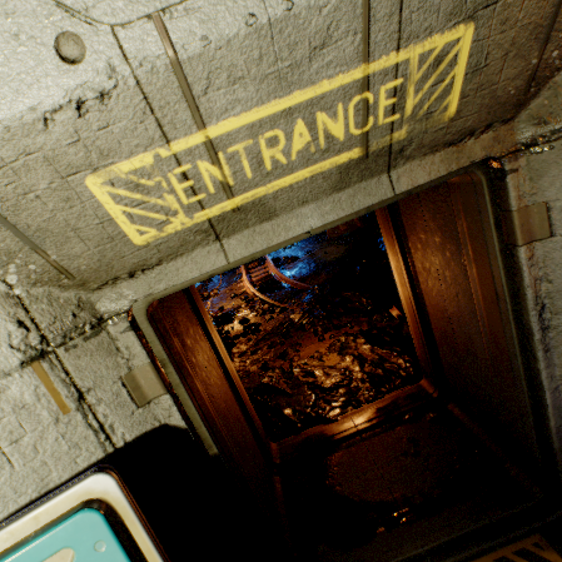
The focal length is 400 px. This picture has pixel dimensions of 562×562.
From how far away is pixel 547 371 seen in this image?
90.0 inches

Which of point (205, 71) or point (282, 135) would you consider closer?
point (205, 71)

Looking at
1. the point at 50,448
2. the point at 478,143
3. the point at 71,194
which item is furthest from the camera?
the point at 478,143

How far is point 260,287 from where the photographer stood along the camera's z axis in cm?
1047

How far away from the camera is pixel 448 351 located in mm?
3539

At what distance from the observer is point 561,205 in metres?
1.98

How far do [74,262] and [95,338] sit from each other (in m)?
0.39

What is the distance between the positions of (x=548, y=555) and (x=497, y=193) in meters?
2.27

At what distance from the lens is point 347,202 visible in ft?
6.33

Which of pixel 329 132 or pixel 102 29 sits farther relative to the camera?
pixel 329 132

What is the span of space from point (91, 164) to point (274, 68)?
2.24 ft

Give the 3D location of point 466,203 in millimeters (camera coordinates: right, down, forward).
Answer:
(1064, -434, 2334)

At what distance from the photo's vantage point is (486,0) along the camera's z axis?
1.44 m

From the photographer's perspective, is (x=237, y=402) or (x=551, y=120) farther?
(x=237, y=402)

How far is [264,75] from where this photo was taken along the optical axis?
1368mm

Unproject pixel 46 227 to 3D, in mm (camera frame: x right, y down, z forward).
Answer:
(-864, -192, 1512)

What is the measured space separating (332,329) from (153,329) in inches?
184

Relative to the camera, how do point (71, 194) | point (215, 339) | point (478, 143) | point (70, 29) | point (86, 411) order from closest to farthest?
point (70, 29), point (71, 194), point (86, 411), point (478, 143), point (215, 339)

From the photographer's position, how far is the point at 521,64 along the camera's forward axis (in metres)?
1.70

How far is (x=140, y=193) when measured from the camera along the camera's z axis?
5.06 feet

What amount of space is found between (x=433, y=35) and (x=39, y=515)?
7.14 ft

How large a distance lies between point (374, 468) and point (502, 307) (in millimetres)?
2002

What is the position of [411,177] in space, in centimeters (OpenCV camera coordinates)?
(62, -48, 194)
